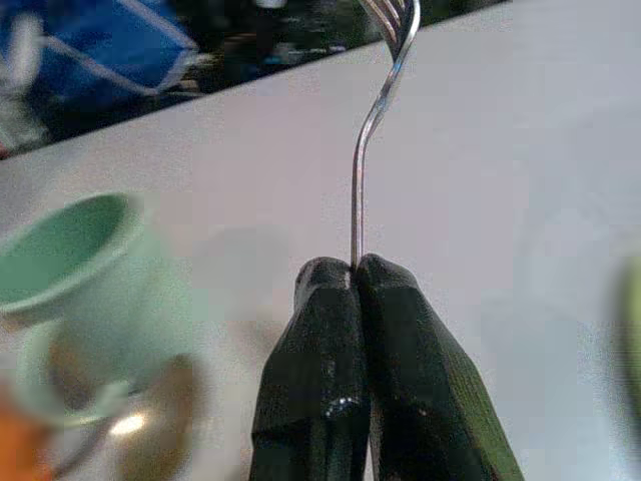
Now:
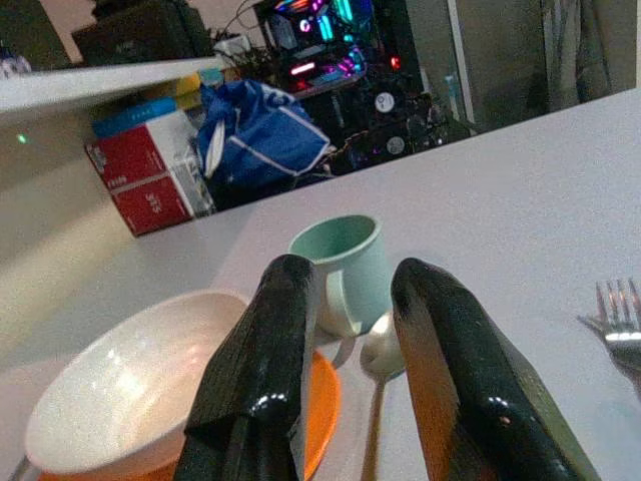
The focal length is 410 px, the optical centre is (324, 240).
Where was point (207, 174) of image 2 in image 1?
[20, 92]
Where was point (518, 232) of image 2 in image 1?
[394, 200]
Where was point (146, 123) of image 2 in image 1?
out of view
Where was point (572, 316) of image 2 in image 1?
hidden
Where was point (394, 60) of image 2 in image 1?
out of view
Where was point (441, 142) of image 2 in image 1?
[339, 49]
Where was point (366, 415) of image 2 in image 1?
out of view
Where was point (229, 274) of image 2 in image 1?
hidden
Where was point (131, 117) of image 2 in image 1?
out of view
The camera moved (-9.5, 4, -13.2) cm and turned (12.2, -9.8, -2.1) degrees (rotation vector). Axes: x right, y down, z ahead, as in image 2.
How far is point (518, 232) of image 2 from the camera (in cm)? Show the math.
In image 1: (394, 200)
Lens distortion: small
Corrected for the turn = (394, 200) rotated by (-12.2, 9.8, 2.1) degrees = (470, 292)
Shift in y = 292 − 232 = 60 px
Pixels from centre = 292 − 240 = 52 px
Depth = (focal length × move down − pixels from centre × move ahead) ÷ shift = (410 × 4 − 52 × (-13.2)) ÷ 60 = (1640 − (-686.4)) ÷ 60 = 2326.4 ÷ 60 = 38.8 cm
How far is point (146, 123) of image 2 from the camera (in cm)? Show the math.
In image 1: out of view, so can't triangulate
Estimated depth ≈ 79.1 cm
